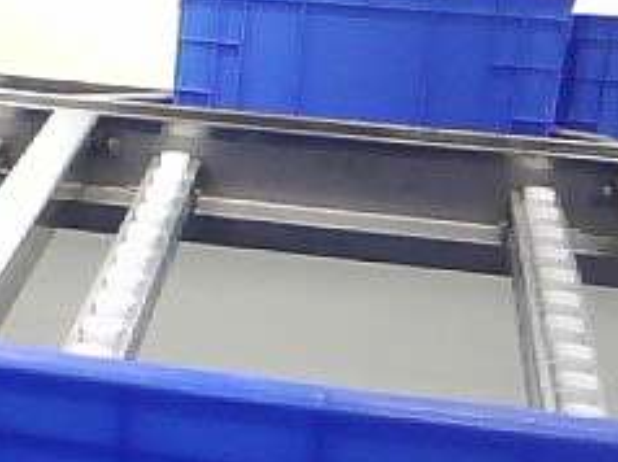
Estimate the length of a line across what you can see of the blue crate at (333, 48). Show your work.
Actual size ≈ 42.3 cm
Opposite edges: (180, 36), (561, 63)
Size in the image = √((561 − 180)² + (63 − 36)²) = 382 px
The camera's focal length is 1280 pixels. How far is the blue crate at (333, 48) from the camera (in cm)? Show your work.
Depth = focal length × actual size / size in the image = 1280 × 42.3 / 382 = 141.7 cm
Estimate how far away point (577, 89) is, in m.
1.72
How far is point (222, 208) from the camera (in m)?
1.11
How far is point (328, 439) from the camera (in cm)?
44.2
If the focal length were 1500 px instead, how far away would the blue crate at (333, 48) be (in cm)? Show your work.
Depth = focal length × actual size / size in the image = 1500 × 42.3 / 382 = 166.1 cm
